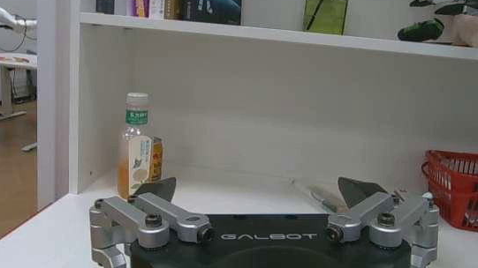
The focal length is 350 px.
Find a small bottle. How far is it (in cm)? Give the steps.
Location: (328, 7)
Edges: (306, 5), (345, 11)
Apparent size = sqrt((345 - 306)**2 + (11 - 5)**2) = 39 px
Real size ~ 8.2 cm
Depth = focal length * real size / apparent size = 350 * 8.2 / 39 = 73.6 cm
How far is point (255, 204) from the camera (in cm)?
68.1
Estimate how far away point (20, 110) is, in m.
4.201
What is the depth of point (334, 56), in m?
0.777
